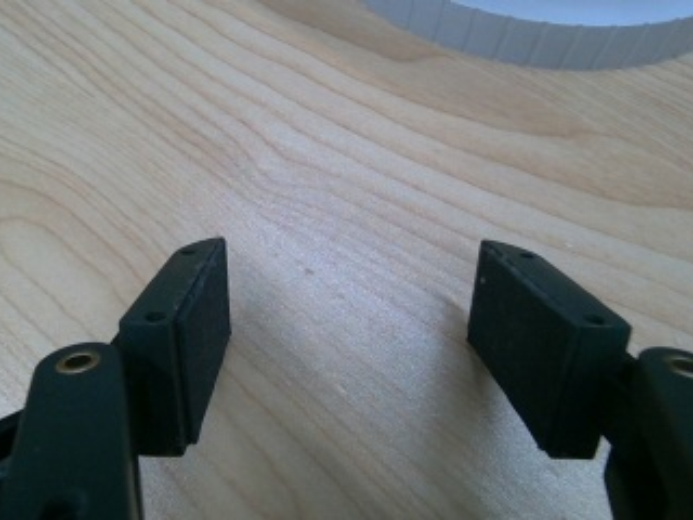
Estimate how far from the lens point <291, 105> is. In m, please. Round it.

0.14 m

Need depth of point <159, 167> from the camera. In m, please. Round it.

0.13 m

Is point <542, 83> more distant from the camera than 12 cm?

Yes

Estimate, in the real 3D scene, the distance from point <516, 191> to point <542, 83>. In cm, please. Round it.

5 cm

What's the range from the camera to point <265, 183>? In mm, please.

126 mm

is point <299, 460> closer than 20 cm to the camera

Yes

